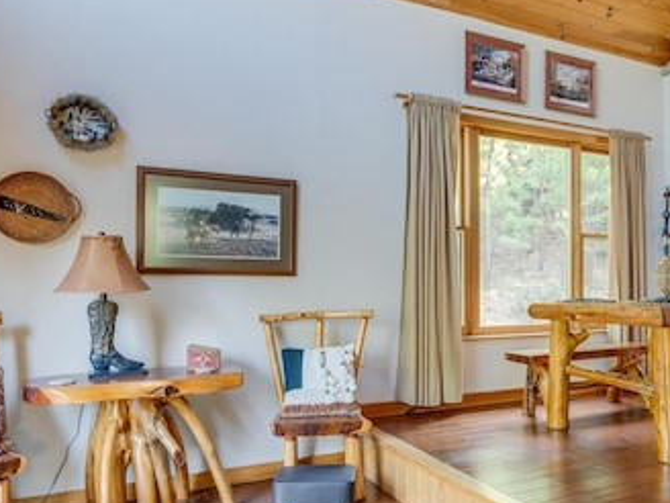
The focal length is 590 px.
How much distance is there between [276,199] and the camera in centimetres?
367

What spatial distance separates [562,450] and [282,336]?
1.74m

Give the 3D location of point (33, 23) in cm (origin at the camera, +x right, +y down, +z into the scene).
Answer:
(-147, -113, 332)

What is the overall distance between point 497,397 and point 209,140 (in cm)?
265

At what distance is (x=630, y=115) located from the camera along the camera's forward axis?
4.80m

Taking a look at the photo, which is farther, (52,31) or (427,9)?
(427,9)

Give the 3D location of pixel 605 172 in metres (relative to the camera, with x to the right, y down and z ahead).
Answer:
(2.29, -0.67, 4.77)

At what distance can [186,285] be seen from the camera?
3.49m

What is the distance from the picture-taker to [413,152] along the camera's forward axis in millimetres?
3948

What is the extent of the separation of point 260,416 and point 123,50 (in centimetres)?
215

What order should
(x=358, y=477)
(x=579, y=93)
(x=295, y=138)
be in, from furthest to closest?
(x=579, y=93) > (x=295, y=138) > (x=358, y=477)

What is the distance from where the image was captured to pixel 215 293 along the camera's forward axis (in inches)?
139

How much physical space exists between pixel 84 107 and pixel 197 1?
0.89 meters

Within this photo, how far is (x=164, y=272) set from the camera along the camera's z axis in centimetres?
344

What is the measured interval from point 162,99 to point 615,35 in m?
3.52

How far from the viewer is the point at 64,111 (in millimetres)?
3281

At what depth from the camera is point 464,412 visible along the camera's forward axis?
3.99 meters

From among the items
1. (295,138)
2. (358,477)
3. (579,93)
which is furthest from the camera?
(579,93)

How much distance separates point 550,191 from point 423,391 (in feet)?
6.46

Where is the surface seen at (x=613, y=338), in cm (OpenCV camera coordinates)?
(231, 72, 461)

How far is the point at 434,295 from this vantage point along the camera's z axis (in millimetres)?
3880

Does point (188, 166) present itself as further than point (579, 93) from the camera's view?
No

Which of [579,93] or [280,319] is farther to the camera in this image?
[579,93]
